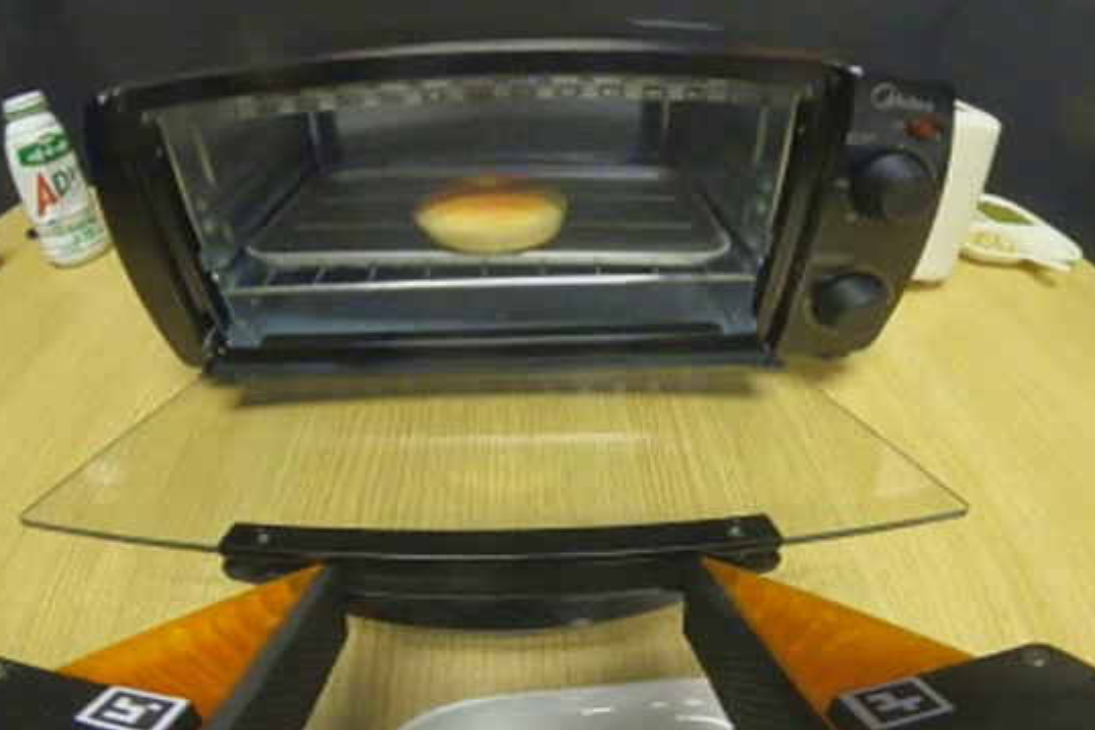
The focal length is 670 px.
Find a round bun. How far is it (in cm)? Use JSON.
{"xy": [490, 217], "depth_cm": 30.4}
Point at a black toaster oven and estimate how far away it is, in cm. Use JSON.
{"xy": [863, 204], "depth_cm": 25.1}
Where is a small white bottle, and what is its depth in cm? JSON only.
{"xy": [54, 182], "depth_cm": 44.2}
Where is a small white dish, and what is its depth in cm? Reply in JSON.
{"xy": [1020, 239], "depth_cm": 50.9}
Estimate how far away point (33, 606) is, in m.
0.224
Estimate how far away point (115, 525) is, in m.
0.270
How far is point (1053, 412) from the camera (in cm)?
32.2
